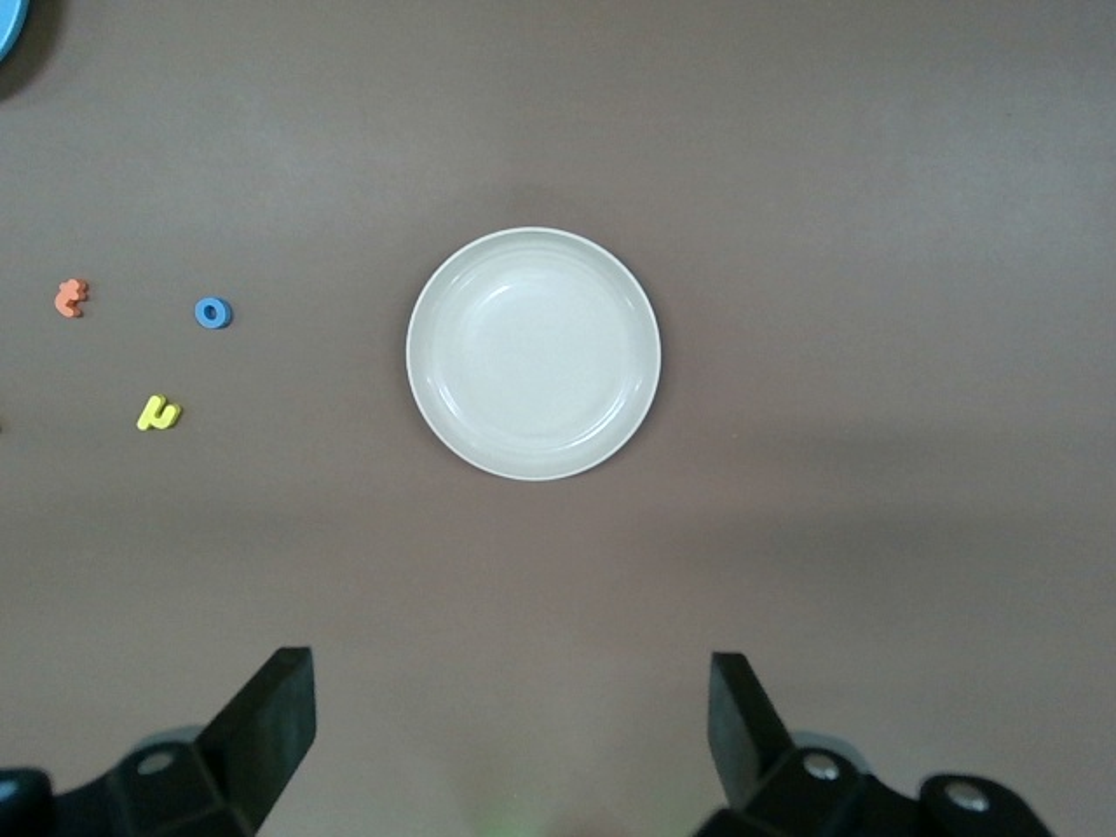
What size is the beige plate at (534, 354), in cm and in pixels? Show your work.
Physical span ≈ 20.1 cm
Opposite edges: (405, 353), (661, 353)
Span in the image = 661 - 405 = 256 px
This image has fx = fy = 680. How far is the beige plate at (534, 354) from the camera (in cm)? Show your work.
Distance = focal length × physical span / span in the image = 680 × 20.1 / 256 = 53.4 cm
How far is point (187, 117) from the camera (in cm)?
51.9
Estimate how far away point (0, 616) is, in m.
0.613
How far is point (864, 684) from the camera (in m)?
0.607
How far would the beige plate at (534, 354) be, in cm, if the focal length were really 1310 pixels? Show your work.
Distance = focal length × physical span / span in the image = 1310 × 20.1 / 256 = 102.9 cm
